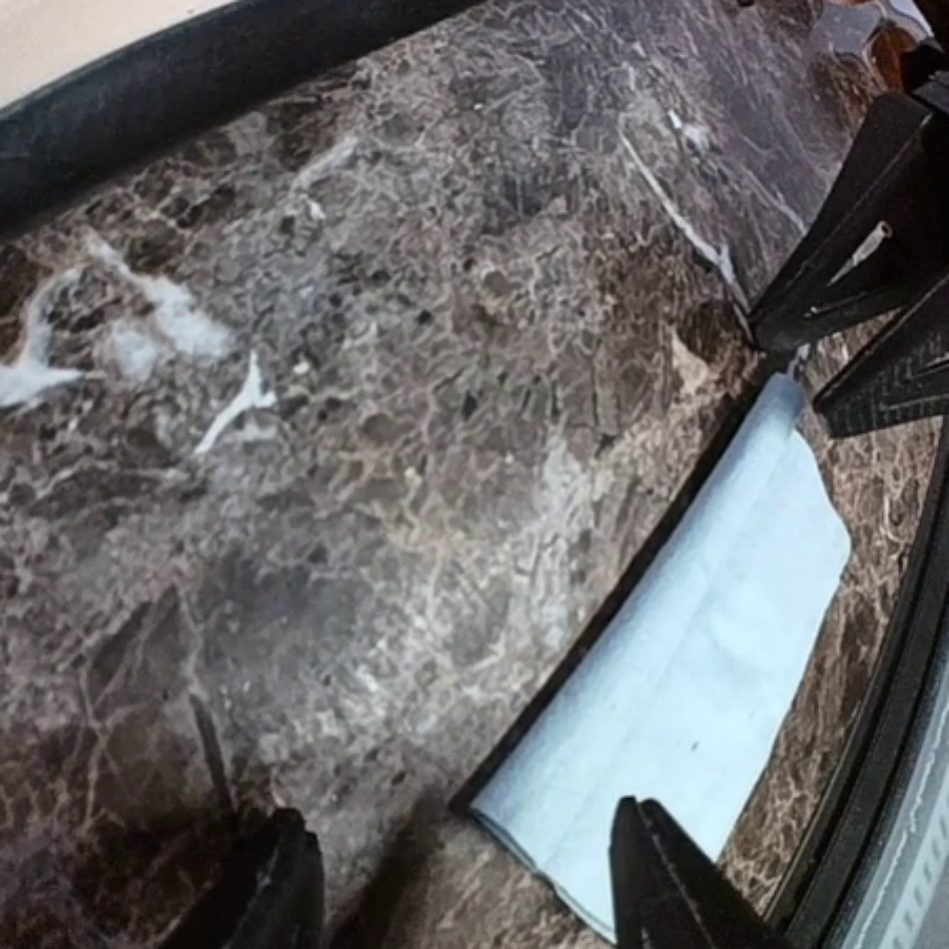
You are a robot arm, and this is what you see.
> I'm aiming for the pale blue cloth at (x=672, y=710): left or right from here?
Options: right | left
right
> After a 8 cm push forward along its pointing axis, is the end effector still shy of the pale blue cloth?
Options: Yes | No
No
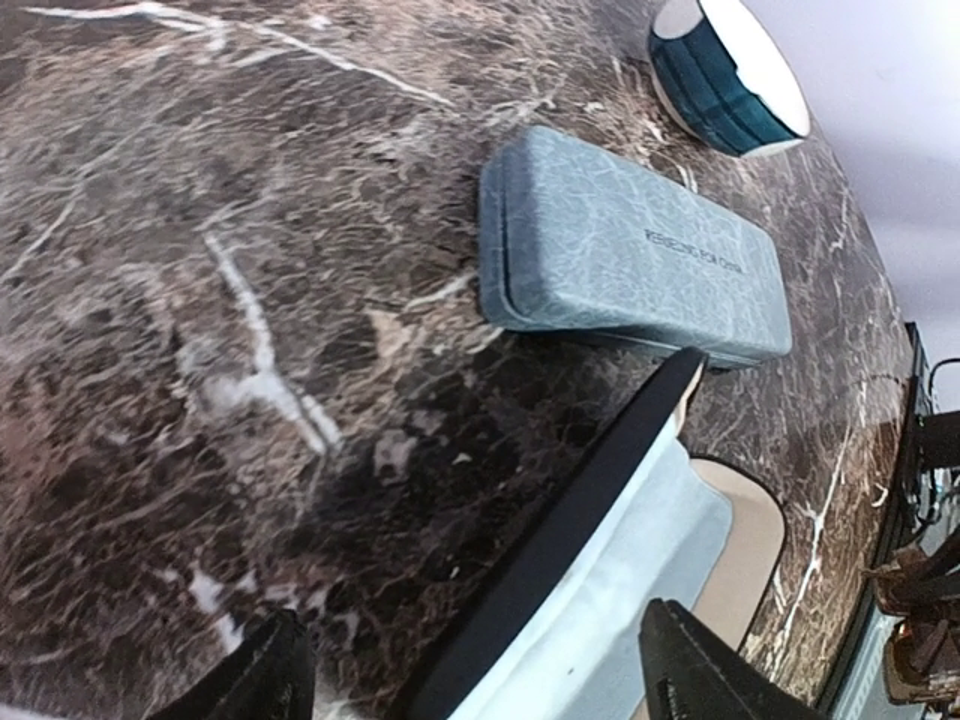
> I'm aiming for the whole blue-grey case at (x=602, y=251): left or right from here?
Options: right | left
right
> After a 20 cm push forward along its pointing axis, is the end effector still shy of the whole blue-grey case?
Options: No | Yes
No
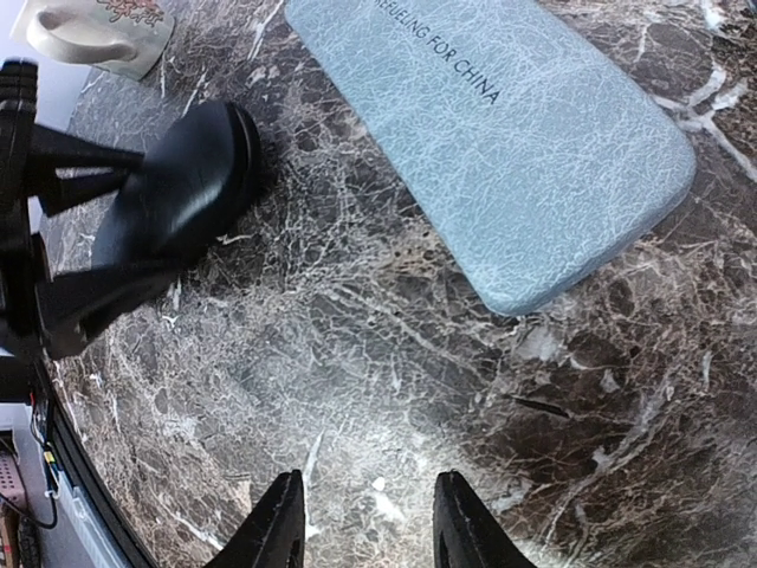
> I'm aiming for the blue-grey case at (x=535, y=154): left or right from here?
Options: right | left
right
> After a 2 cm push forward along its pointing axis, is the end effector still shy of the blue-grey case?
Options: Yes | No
Yes
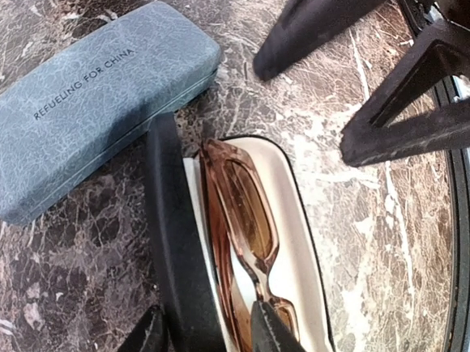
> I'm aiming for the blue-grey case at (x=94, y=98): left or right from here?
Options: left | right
left
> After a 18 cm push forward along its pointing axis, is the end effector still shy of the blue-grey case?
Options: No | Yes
No
